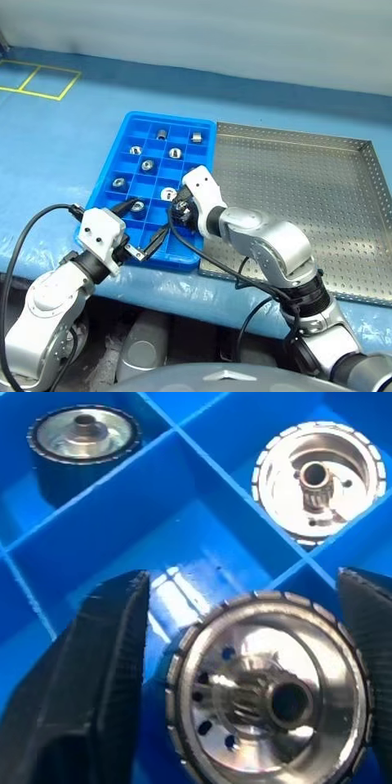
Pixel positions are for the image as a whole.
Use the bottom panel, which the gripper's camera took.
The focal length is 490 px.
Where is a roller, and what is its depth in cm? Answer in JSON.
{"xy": [271, 719], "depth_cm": 8.8}
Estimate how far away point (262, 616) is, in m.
0.097
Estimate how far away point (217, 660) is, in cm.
9.6
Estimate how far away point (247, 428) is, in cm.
15.4
